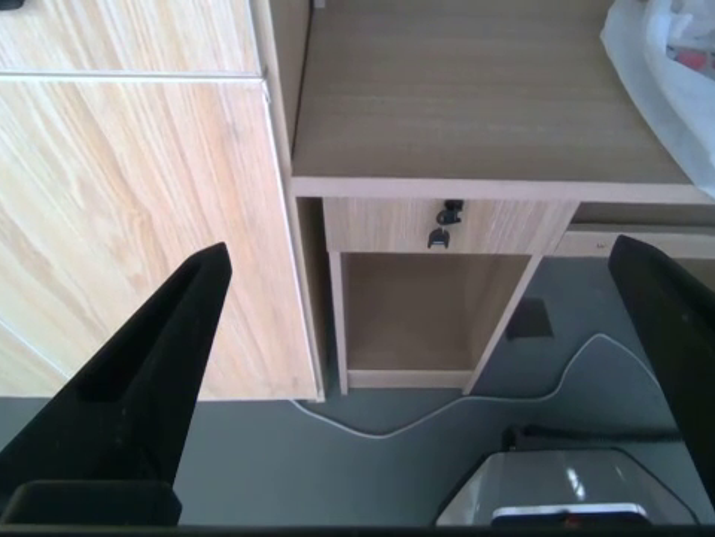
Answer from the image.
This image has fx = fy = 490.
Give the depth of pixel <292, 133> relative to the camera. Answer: 20.3 inches
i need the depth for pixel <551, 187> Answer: 20.4 inches
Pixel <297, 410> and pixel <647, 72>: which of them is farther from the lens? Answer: pixel <297, 410>
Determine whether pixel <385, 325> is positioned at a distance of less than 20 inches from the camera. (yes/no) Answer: no
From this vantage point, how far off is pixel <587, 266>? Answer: 52.6 inches
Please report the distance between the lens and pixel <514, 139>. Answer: 21.7 inches
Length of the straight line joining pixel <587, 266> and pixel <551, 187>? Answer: 36.5 inches
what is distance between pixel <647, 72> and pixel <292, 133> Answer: 16.0 inches
